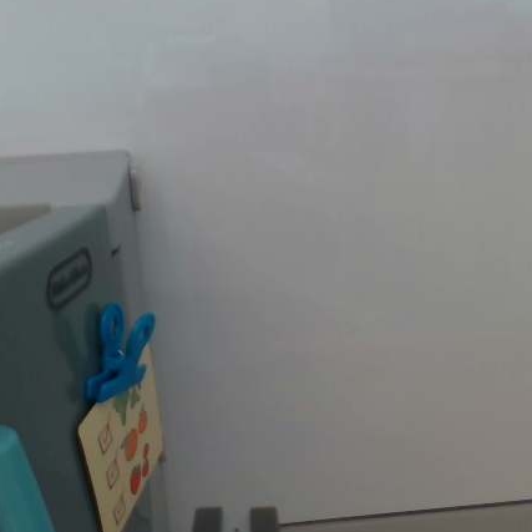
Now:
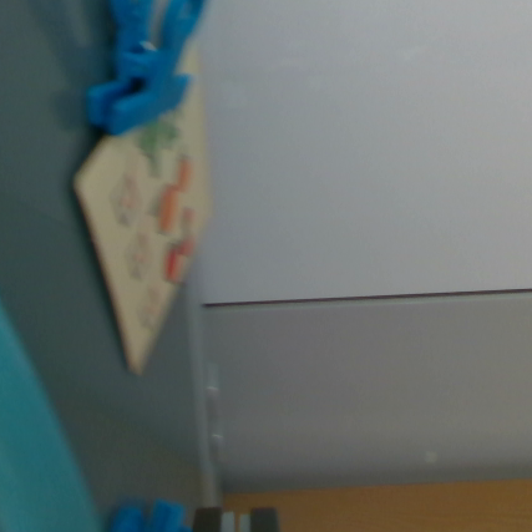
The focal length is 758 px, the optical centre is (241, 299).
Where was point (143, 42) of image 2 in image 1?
[119, 351]
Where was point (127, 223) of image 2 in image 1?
[108, 453]
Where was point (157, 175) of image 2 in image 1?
[126, 423]
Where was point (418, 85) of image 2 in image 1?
[316, 353]
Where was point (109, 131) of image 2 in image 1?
[97, 400]
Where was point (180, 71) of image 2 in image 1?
[140, 363]
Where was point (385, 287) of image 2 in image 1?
[316, 506]
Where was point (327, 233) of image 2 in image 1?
[264, 464]
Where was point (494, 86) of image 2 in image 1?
[369, 352]
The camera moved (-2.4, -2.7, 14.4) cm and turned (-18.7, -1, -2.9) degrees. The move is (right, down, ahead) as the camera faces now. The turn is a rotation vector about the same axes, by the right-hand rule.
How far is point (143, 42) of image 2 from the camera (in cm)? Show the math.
Match in image 1: (119, 351)
Lens distortion: small
With the camera's turn undone = (119, 351) rotated by (18.7, 1, 2.9) degrees = (133, 93)
Shift in y = 93 - 42 = 51 px
Pixels from centre = 93 - 299 = -206 px
Depth = (focal length * move down - pixels from centre * move ahead) / shift = (758 * (-2.7) - (-206) * 14.4) / 51 = (-2046.6 - (-2966.4)) / 51 = 919.8 / 51 = 18.0 cm
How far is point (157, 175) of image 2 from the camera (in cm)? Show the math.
Match in image 1: (126, 423)
Lens distortion: small
With the camera's turn undone = (126, 423) rotated by (18.7, 1, 2.9) degrees = (140, 168)
Shift in x = 140 - 157 = -17 px
Pixels from centre = 140 - 241 = -101 px
Depth = (focal length * move right - pixels from centre * move ahead) / shift = (758 * (-2.4) - (-101) * 14.4) / (-17) = (-1819.2 - (-1454.4)) / (-17) = -364.8 / (-17) = 21.5 cm
